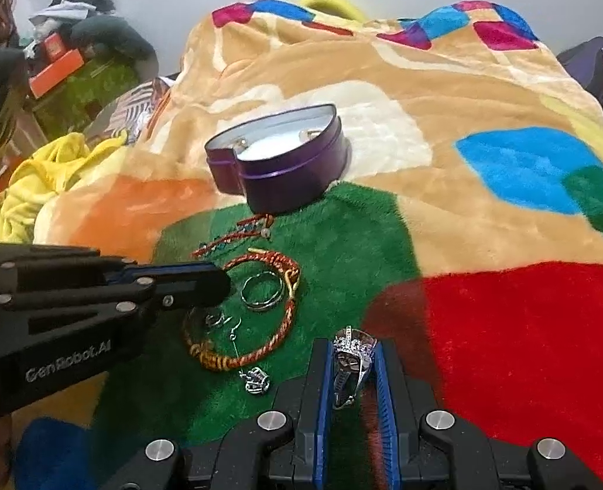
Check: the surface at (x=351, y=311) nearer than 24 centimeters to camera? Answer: yes
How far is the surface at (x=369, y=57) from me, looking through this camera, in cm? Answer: 34.9
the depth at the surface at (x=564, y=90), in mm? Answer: 404
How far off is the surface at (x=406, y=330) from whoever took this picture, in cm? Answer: 13.6
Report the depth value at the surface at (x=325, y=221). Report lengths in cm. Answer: 19.7
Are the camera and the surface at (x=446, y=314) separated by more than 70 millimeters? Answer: yes
